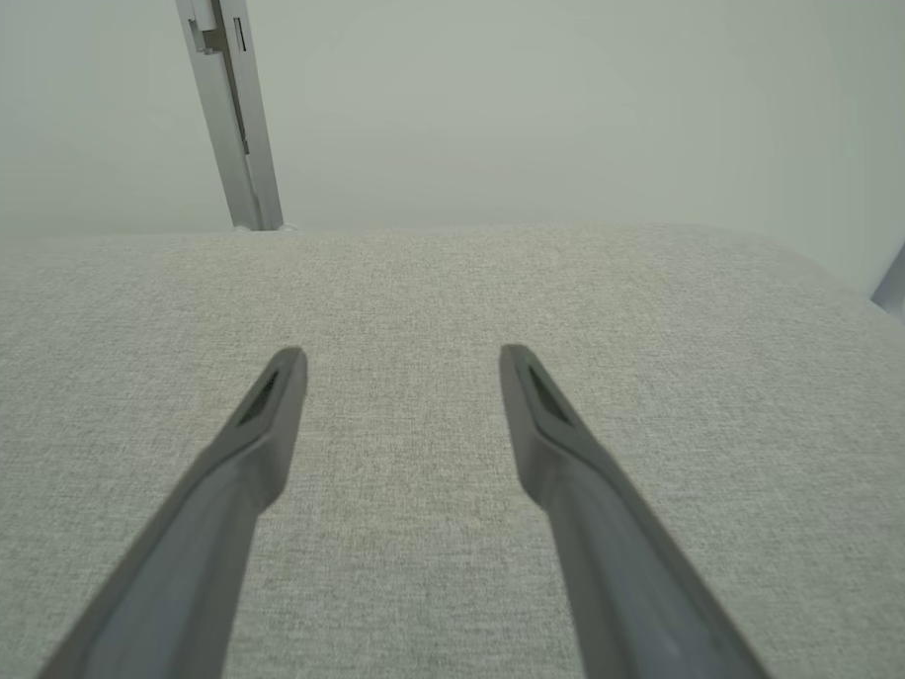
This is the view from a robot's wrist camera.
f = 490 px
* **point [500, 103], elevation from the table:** 2.4 cm.
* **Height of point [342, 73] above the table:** 6.0 cm.
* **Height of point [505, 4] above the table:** 12.9 cm.
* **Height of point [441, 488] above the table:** 0.0 cm.
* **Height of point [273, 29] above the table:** 11.0 cm.
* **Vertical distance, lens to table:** 17.0 cm.
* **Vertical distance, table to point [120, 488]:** 0.0 cm.
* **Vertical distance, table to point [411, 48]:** 8.6 cm.
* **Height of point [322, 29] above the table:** 10.8 cm.
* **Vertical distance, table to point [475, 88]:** 4.1 cm.
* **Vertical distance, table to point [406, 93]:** 3.6 cm.
